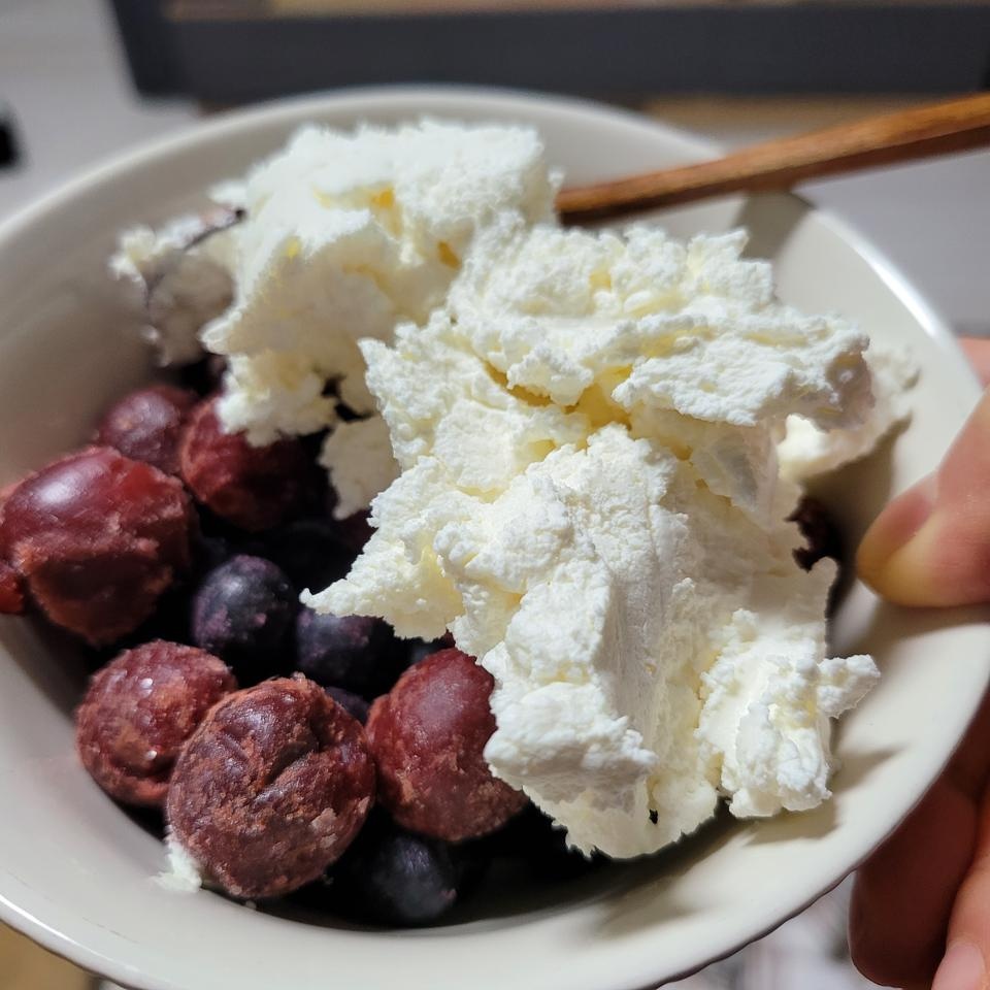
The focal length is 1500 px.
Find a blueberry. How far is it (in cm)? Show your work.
Position in the image: (244, 615)
Edge pixels: (239, 554), (251, 679)
Apparent span = √((251 − 239)² + (679 − 554)²) = 126 px
Real span ≈ 1.4 cm
Depth = focal length × real span / apparent span = 1500 × 1.4 / 126 = 16.7 cm
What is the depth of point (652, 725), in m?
0.14
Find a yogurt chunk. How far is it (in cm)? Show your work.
Position in the image: (618, 523)
Edge pixels: (556, 229), (685, 832)
Apparent span = √((685 − 556)² + (832 − 229)²) = 617 px
Real span ≈ 6.2 cm
Depth = focal length × real span / apparent span = 1500 × 6.2 / 617 = 15.1 cm
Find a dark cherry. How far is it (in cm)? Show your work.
Position in the image: (270, 787)
Edge pixels: (217, 882), (326, 694)
Apparent span = √((326 − 217)² + (882 − 694)²) = 217 px
Real span ≈ 2.1 cm
Depth = focal length × real span / apparent span = 1500 × 2.1 / 217 = 14.5 cm
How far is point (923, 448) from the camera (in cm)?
16.5
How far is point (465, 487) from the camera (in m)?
0.15
